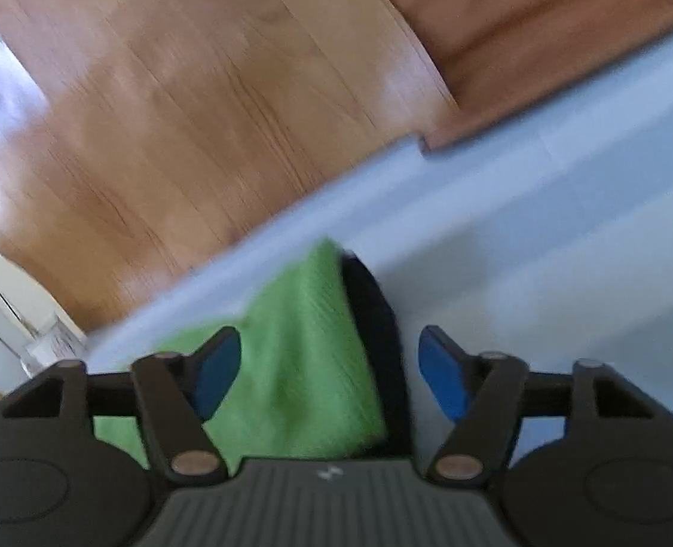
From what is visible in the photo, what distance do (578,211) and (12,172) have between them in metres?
0.711

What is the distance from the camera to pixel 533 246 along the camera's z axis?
194 mm

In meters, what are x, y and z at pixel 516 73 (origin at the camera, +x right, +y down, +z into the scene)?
(0.164, -0.175, 0.345)

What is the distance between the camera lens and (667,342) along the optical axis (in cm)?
11.5

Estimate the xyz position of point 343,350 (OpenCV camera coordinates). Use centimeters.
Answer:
(0.3, 2.6, 14.8)

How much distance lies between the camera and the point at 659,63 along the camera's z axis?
8.40 inches

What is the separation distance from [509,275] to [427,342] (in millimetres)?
90

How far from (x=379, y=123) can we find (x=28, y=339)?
0.850m

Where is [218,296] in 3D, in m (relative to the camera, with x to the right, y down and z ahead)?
(-0.118, 0.025, 0.436)

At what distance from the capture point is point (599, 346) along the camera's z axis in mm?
134

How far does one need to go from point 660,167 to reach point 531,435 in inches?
5.60

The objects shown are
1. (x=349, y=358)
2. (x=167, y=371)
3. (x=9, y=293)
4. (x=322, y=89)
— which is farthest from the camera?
(x=9, y=293)

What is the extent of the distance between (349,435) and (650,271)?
12.4 centimetres

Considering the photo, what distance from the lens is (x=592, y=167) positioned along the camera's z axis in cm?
20.1

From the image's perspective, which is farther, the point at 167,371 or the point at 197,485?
the point at 167,371

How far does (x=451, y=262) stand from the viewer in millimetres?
229

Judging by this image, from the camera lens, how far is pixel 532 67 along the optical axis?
0.331 meters

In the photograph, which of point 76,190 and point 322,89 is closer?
point 322,89

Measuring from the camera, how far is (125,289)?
65.5 cm

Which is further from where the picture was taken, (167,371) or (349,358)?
(349,358)

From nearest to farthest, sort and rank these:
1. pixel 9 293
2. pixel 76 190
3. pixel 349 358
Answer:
pixel 349 358, pixel 76 190, pixel 9 293

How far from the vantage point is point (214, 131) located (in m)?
0.485

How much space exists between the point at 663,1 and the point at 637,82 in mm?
144
